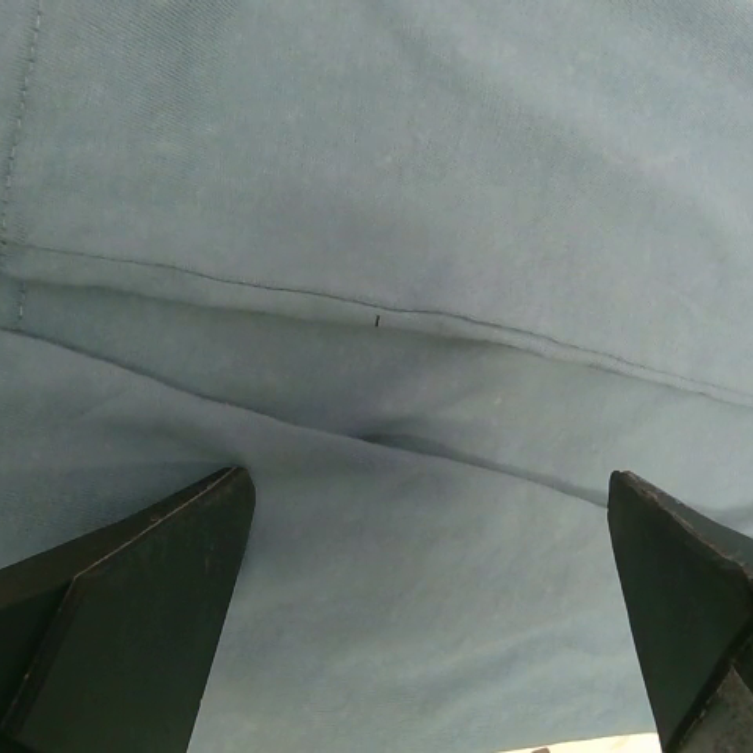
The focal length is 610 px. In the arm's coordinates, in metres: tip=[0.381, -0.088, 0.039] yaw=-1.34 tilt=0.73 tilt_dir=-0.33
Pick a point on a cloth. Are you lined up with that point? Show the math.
Cloth: at (436, 265)
Where the gripper would land if lowered straight down: (388, 446)
Offset right in the picture ≈ 0.015 m
Offset up in the picture ≈ 0.050 m
Picture right, in the arm's axes = (cos(yaw), sin(yaw)) = (cos(-1.34), sin(-1.34)) = (0.229, -0.973)
Picture up, in the arm's axes = (-sin(yaw), cos(yaw)) = (0.973, 0.229)
Move = offset right × picture right + offset up × picture up = 0.015 × (0.229, -0.973) + 0.050 × (0.973, 0.229) = (0.052, -0.003) m
Target = tip + move = (0.381, -0.088) + (0.052, -0.003) = (0.433, -0.091) m
Distance to move = √(0.052² + (-0.003)²) = 0.052 m
Lined up (within 0.02 m)? 0.052 ≥ 0.02, so no
